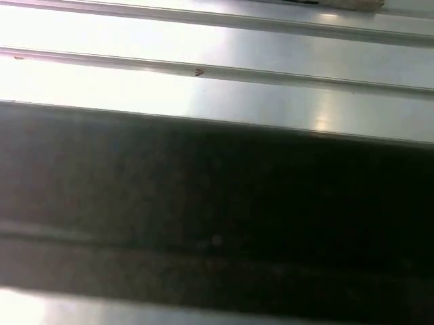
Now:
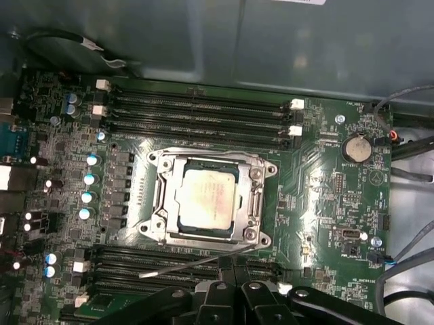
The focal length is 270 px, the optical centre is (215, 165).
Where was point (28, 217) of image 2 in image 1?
out of view
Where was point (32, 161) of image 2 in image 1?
out of view
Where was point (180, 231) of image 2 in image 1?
out of view
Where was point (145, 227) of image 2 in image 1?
out of view
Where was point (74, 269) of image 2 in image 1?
out of view
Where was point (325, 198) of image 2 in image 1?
out of view
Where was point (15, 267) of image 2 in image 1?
out of view
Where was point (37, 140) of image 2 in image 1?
out of view
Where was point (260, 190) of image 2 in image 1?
out of view
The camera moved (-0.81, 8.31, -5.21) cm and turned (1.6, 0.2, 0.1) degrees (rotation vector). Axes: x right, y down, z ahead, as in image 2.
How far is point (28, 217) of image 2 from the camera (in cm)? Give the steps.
In image 1: out of view, so can't triangulate
Estimated depth ≈ 19.7 cm
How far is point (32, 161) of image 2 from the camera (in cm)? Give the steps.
In image 1: out of view, so can't triangulate
Estimated depth ≈ 20.0 cm
